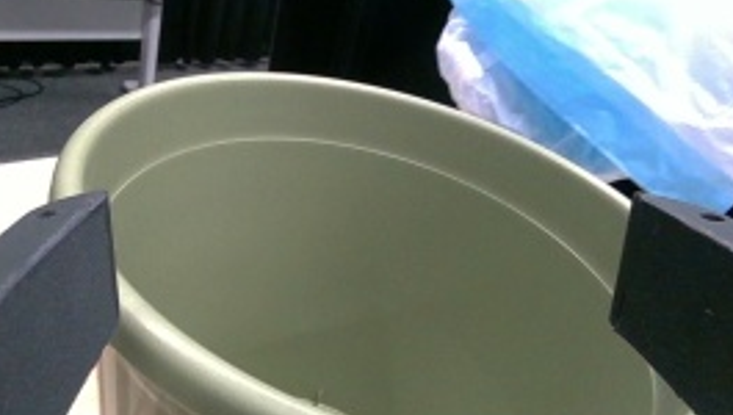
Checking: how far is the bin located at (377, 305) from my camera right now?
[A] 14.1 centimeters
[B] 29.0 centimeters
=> B
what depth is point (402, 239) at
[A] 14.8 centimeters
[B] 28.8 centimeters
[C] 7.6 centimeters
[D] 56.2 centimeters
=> B
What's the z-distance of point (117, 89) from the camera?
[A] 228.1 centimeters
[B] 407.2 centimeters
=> A
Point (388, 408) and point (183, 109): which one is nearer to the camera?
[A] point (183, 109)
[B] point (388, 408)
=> A
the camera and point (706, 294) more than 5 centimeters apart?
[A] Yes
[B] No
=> A
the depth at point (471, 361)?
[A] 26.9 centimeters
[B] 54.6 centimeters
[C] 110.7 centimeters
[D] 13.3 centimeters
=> A
